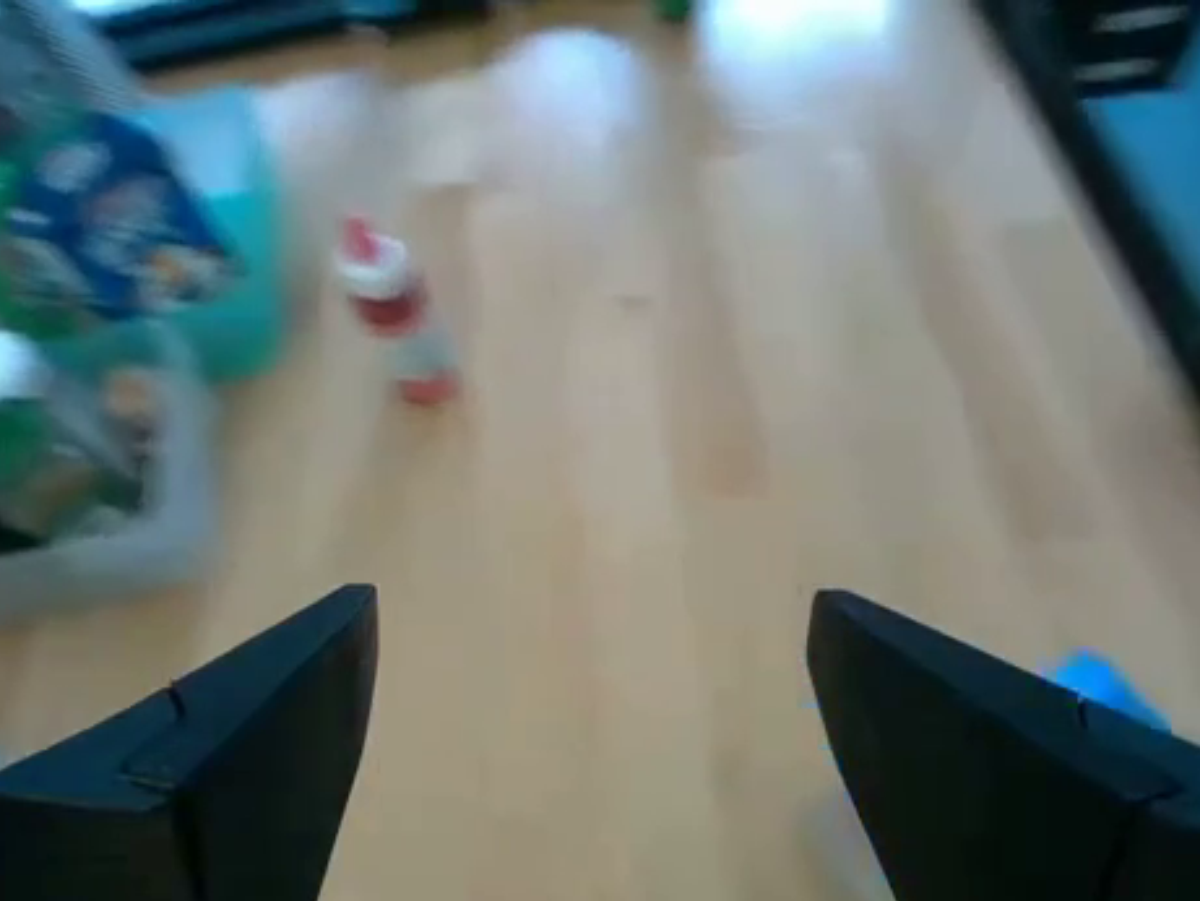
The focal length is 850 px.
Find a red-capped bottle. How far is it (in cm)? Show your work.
Location: (381, 274)
Edges: (367, 324), (425, 295)
Size in pixels = sqrt((425 - 367)^2 + (324 - 295)^2) = 65 px
Actual size ≈ 3.1 cm
Depth = focal length * actual size / size in pixels = 850 * 3.1 / 65 = 40.5 cm
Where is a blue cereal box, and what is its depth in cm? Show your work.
Location: (121, 251)
Edges: (24, 298), (187, 187)
Size in pixels = sqrt((187 - 24)^2 + (298 - 187)^2) = 197 px
Actual size ≈ 10.1 cm
Depth = focal length * actual size / size in pixels = 850 * 10.1 / 197 = 43.6 cm
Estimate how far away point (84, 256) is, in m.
0.42
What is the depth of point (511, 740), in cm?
35.9
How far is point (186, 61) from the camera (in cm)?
66.4
